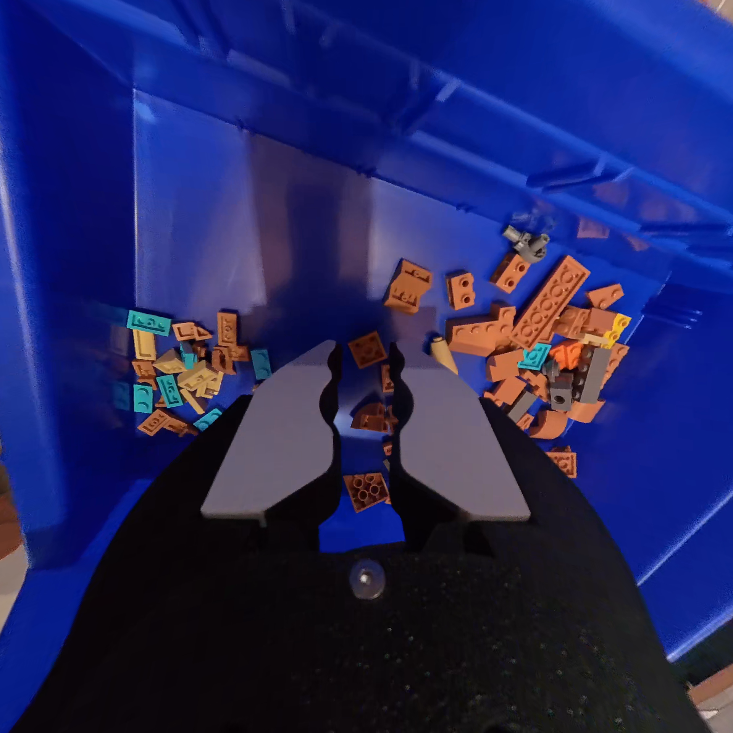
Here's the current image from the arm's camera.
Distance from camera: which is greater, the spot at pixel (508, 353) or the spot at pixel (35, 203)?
The spot at pixel (508, 353).

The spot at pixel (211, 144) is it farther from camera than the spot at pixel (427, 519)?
Yes.

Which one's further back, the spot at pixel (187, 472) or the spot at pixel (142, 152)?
The spot at pixel (142, 152).

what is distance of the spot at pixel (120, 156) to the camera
Roughly 108mm.

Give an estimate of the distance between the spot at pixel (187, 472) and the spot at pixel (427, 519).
Roughly 56mm.

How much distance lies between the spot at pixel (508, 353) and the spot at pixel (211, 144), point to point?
Roughly 162mm.

